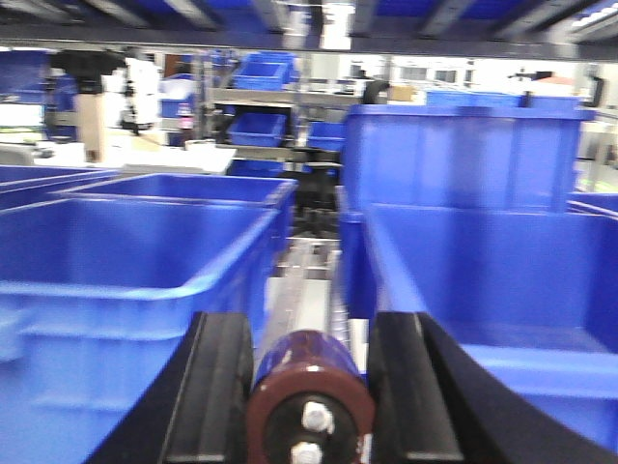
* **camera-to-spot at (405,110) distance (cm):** 69.2
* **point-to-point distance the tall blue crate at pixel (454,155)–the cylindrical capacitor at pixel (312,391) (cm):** 65.3
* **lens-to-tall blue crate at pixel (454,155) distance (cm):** 70.2
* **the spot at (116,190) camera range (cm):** 94.1
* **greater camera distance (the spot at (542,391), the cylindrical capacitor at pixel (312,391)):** spot at (542,391)
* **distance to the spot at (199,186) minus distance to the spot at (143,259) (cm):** 41.7
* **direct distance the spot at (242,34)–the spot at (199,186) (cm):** 36.4
